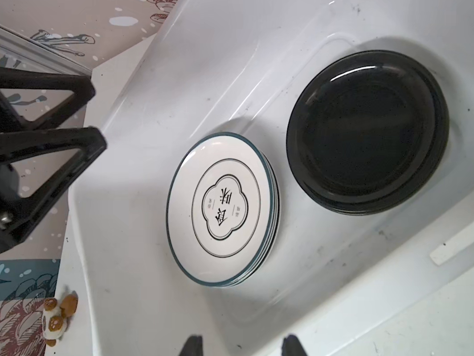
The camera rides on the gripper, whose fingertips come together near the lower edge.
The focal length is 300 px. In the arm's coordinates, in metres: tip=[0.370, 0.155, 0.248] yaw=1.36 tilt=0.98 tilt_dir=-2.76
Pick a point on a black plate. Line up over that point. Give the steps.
Black plate: pixel (369, 116)
Where the gripper would land: (341, 319)
Offset right in the picture ≈ -0.004 m
Offset up in the picture ≈ 0.164 m
Picture right, in the arm's axes = (cos(yaw), sin(yaw)) = (cos(1.36), sin(1.36)) = (0.209, 0.978)
Picture up, in the arm's axes = (-sin(yaw), cos(yaw)) = (-0.978, 0.209)
Move = offset right × picture right + offset up × picture up = -0.004 × (0.209, 0.978) + 0.164 × (-0.978, 0.209) = (-0.161, 0.030) m
Target = tip + move = (0.370, 0.155) + (-0.161, 0.030) = (0.209, 0.185) m
Distance to move = √((-0.161)² + 0.030²) = 0.164 m
Already lined up (within 0.02 m)? 0.164 ≥ 0.02, so no
